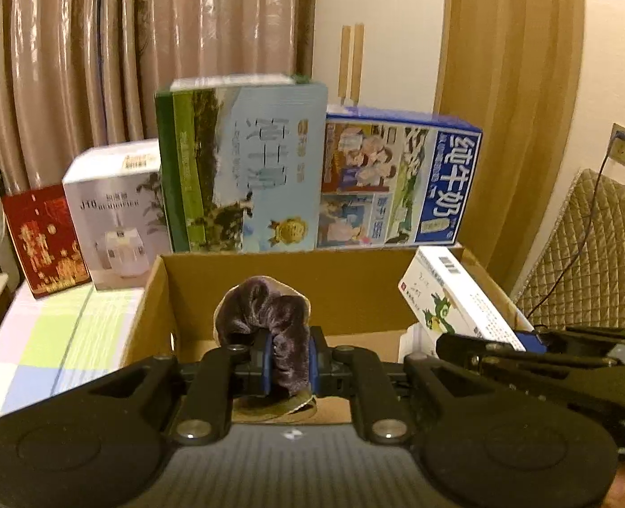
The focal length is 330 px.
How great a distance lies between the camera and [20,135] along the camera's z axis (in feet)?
2.814

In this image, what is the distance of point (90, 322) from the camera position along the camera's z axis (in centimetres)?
36.1

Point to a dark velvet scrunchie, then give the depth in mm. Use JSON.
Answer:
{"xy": [263, 315], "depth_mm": 148}

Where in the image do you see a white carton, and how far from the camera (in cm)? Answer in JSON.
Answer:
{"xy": [458, 299], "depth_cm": 18.2}

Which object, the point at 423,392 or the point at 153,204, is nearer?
the point at 423,392

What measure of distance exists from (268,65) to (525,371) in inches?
50.39

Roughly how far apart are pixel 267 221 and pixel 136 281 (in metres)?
0.204

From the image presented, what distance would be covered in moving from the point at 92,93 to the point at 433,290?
1.254 m

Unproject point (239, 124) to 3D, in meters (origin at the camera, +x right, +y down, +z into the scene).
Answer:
(-0.080, -0.144, 0.344)

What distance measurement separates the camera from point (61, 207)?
1.106 feet

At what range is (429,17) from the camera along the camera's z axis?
1.557ft

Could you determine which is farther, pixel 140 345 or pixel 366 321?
pixel 366 321

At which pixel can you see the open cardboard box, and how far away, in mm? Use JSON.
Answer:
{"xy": [154, 299], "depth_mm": 259}

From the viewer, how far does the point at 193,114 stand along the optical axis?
32.0 cm

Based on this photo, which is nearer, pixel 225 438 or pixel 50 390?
pixel 225 438

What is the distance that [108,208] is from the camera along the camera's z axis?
34.6 centimetres

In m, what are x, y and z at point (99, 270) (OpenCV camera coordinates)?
(-0.290, 0.023, 0.387)

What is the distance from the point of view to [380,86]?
2.291ft

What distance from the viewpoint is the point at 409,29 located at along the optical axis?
0.539 meters

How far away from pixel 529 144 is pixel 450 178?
346mm
